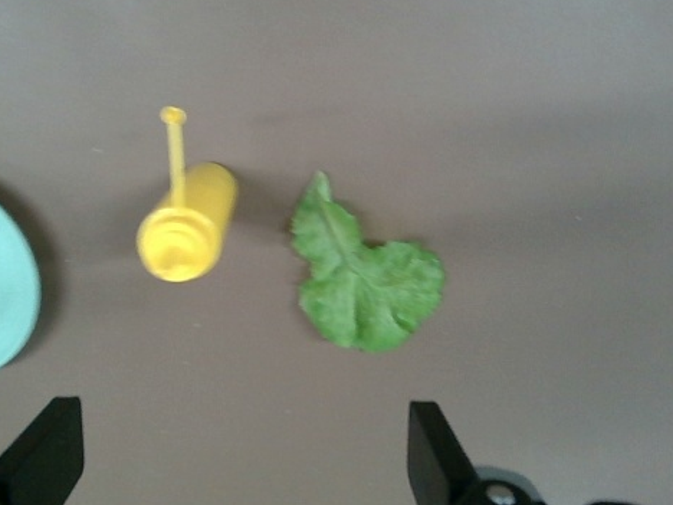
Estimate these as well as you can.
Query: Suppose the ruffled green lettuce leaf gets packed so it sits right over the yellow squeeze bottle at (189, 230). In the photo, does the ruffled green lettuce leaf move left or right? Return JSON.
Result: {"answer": "left"}
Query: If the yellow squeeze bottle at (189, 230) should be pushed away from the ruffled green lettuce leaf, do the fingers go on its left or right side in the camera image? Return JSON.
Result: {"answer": "right"}
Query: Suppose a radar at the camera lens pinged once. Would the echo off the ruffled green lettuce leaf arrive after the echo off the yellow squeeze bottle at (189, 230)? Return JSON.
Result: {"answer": "yes"}
